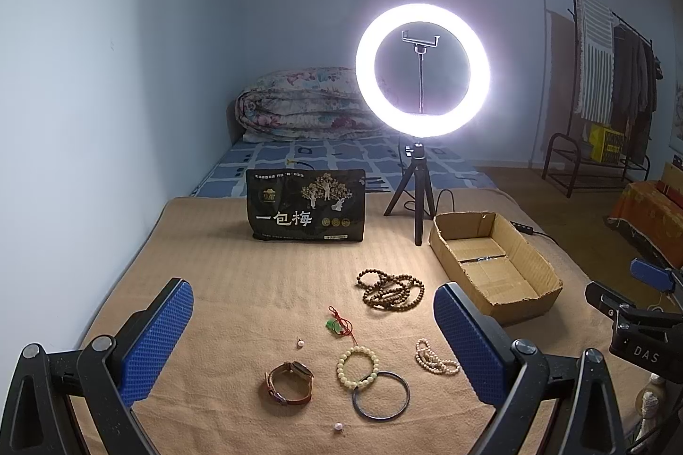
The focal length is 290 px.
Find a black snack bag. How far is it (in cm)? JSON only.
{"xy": [289, 203], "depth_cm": 57.7}
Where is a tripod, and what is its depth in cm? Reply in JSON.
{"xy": [418, 167], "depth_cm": 56.9}
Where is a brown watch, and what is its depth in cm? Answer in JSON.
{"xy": [289, 367], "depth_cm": 32.7}
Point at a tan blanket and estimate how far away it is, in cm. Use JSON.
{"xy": [232, 444], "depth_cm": 23.0}
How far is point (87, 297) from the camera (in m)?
0.376
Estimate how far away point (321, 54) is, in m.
1.583
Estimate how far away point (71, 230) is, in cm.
35.8
